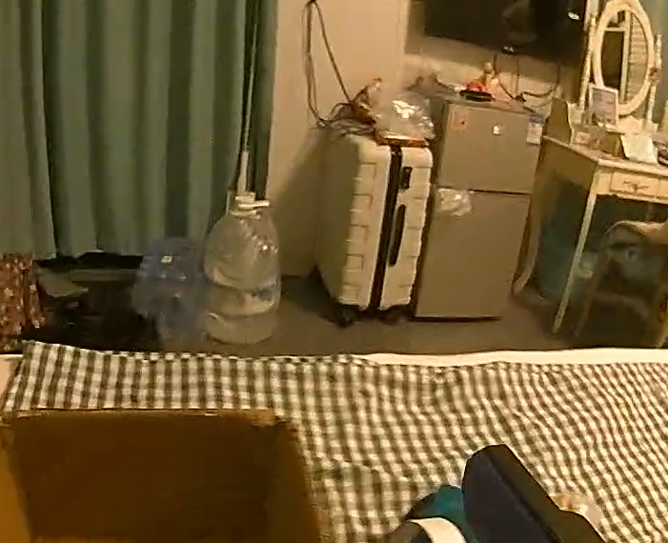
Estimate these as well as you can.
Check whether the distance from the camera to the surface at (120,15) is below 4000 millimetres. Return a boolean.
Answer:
True
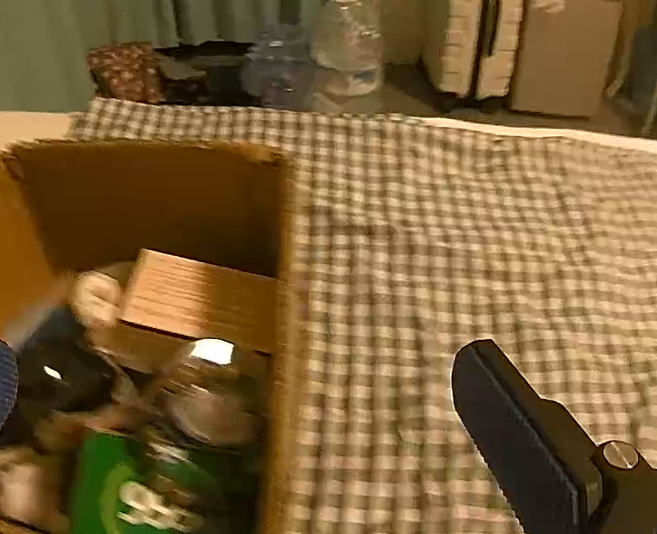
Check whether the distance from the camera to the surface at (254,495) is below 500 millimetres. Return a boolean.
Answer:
True
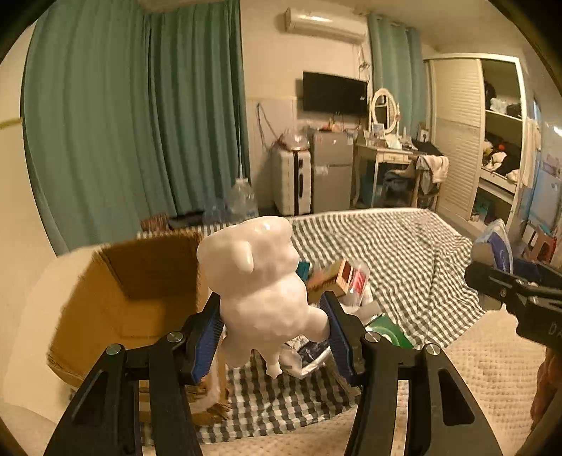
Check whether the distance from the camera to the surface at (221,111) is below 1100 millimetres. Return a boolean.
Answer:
False
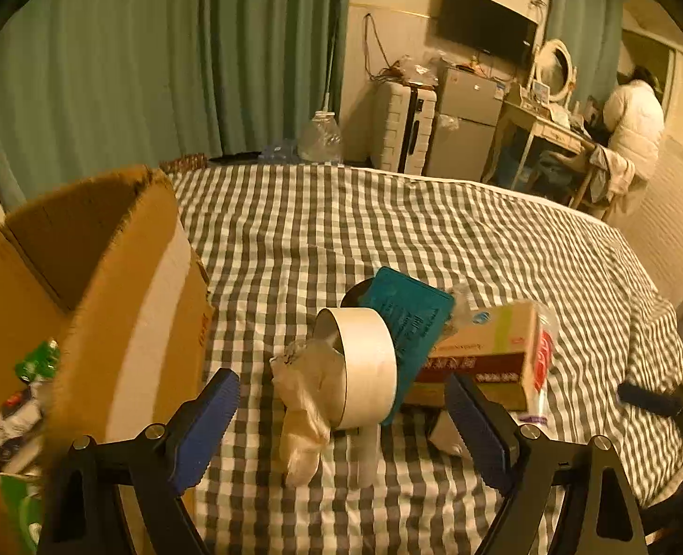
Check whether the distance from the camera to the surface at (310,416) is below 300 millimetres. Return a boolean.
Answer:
True
